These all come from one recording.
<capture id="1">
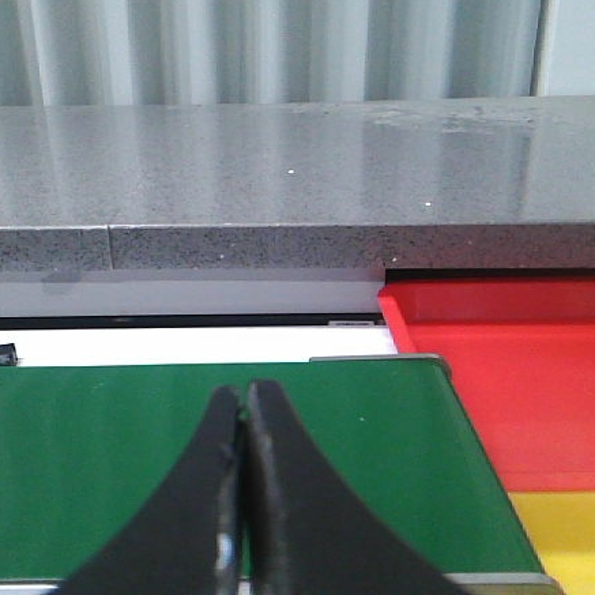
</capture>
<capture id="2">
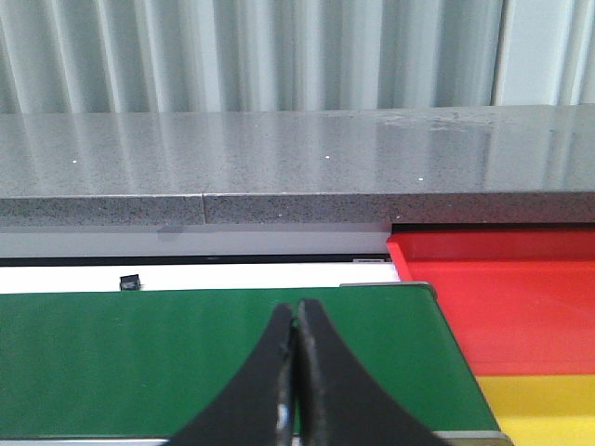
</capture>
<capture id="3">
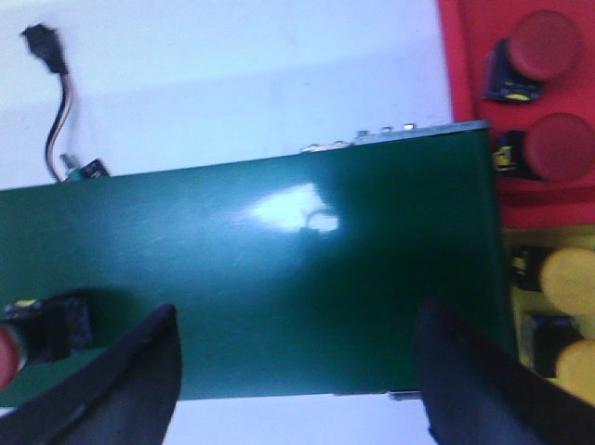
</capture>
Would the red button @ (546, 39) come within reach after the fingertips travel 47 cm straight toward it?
Yes
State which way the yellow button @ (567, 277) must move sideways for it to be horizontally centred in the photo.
left
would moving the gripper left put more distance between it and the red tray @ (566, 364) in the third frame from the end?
Yes
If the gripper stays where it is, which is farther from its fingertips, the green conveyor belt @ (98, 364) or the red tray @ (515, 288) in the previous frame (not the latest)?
red tray
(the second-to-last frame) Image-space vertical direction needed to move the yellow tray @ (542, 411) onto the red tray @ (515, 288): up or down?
up
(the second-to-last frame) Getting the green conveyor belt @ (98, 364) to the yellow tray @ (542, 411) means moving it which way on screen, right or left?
right
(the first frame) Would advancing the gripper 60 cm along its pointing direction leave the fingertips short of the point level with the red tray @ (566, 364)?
No
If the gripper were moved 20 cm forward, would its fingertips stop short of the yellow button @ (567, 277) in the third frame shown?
No
